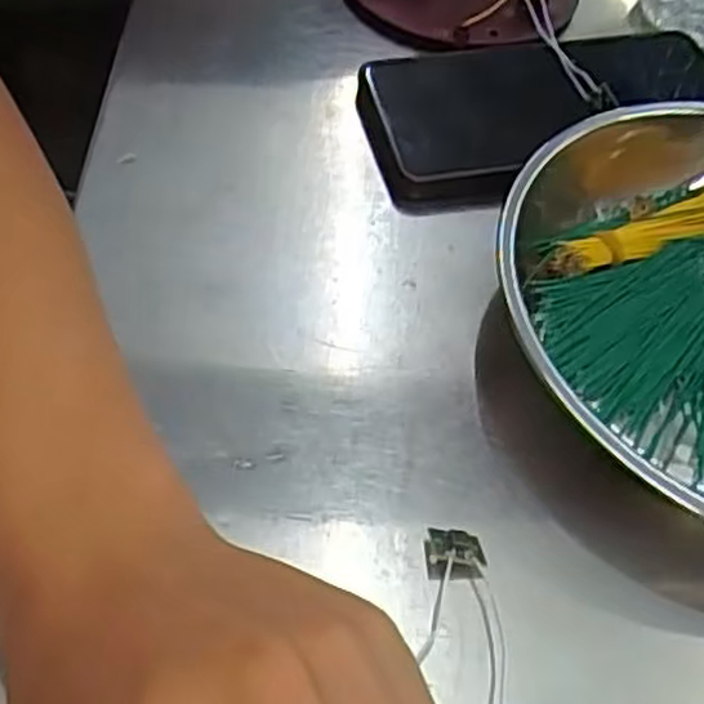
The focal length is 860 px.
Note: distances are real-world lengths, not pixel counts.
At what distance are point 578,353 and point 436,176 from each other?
94 mm

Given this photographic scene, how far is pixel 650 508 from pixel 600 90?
16.7 cm

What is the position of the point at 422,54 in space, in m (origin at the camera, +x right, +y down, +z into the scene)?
(0.032, -0.140, 0.403)

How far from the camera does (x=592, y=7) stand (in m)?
0.46

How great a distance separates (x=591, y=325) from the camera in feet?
1.04

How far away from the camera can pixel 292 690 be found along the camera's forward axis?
16.7 centimetres

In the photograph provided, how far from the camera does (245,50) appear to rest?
1031 mm

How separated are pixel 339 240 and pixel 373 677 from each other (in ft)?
0.62

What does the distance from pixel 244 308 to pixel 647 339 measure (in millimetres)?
146

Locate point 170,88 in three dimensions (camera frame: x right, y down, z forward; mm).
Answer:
(-242, -352, 1126)

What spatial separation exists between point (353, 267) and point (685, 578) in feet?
0.55

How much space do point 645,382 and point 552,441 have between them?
4.5 cm

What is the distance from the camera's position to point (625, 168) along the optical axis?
347 mm

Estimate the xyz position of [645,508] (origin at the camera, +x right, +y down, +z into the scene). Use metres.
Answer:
(0.109, 0.058, 0.330)

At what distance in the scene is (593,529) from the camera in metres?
0.34

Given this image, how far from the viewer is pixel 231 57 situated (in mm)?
1046

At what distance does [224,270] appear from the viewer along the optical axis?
32.5cm

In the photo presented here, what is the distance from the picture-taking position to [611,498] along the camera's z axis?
1.096ft
